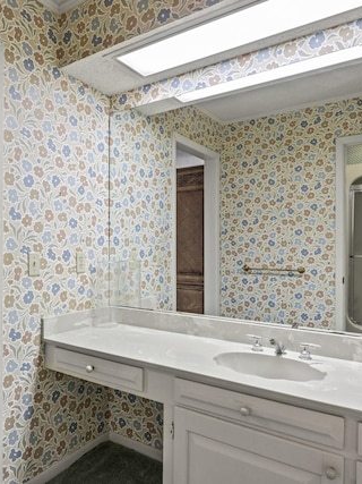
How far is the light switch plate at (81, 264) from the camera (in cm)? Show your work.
Edge pixels: (80, 251), (81, 273)
Physical span ≈ 12.4 cm
Span in the image = √((81 − 80)² + (273 − 251)²) = 22 px
Focal length ≈ 360 px
Distance = focal length × physical span / span in the image = 360 × 12.4 / 22 = 202.9 cm
